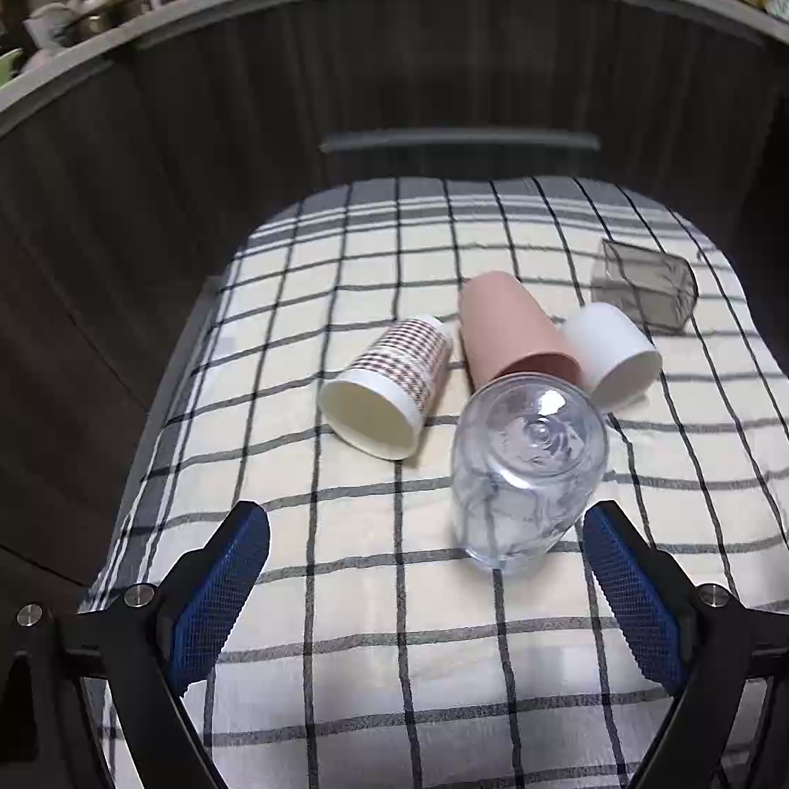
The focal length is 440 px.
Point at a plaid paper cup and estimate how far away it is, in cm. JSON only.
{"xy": [377, 404], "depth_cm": 26.7}
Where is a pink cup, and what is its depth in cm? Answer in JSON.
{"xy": [508, 333], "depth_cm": 28.6}
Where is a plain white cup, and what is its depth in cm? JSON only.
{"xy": [618, 362], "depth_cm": 27.3}
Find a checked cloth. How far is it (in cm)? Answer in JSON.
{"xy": [389, 684], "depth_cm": 21.2}
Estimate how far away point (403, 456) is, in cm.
29.5
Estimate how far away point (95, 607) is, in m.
0.206
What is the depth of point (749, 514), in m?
0.255
